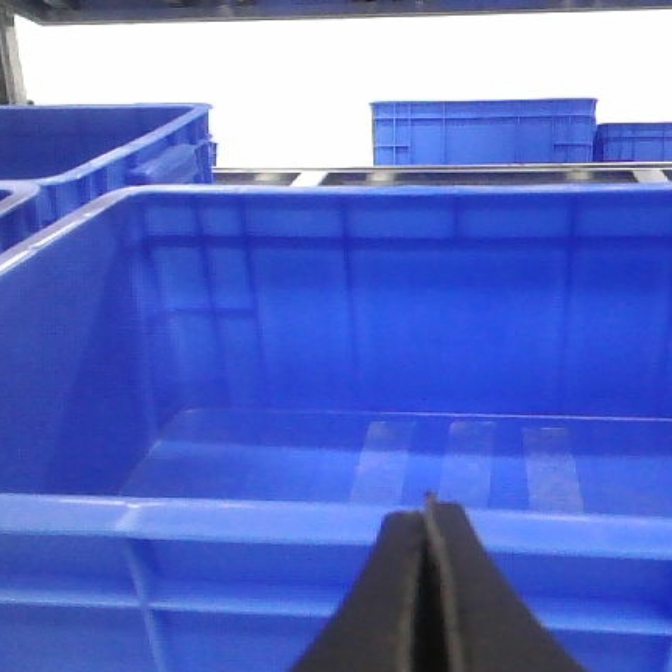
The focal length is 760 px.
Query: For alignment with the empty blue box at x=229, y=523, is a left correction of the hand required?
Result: Yes
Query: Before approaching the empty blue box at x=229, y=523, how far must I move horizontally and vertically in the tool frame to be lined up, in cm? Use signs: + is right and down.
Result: [-4.8, 3.4]
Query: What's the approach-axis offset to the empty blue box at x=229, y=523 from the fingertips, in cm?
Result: 6.4
